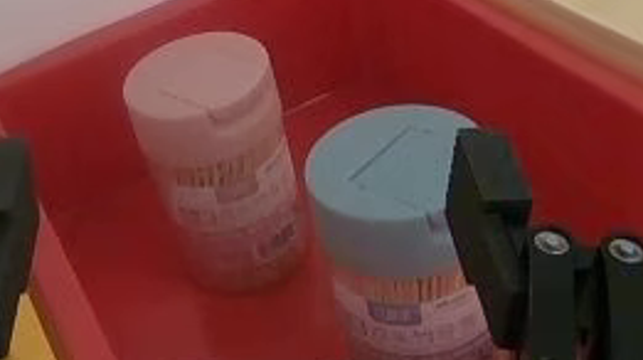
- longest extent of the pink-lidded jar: 9.1 cm
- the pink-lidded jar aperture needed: 4.6 cm
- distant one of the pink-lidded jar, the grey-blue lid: The pink-lidded jar
